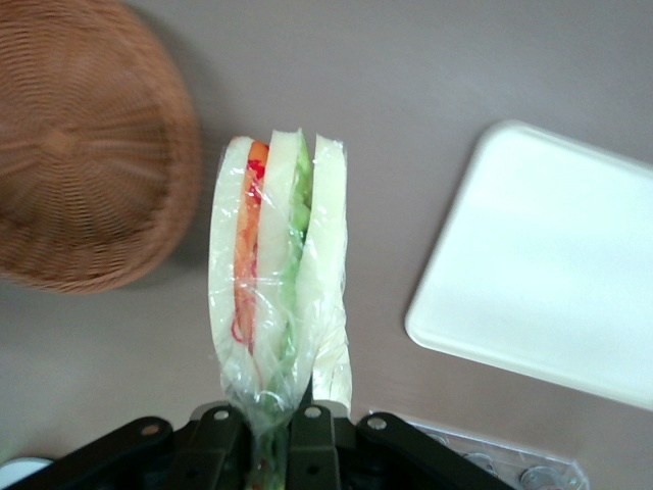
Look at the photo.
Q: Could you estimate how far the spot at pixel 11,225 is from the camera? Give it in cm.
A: ~41.8cm.
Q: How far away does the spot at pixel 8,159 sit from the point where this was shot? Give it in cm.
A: ~39.8cm.
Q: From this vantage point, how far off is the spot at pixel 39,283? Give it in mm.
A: ~400mm.
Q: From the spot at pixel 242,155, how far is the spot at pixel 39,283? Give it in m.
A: ~0.368m.
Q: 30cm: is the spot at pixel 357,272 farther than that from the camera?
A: Yes.
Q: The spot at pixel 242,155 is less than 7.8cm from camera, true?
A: No.
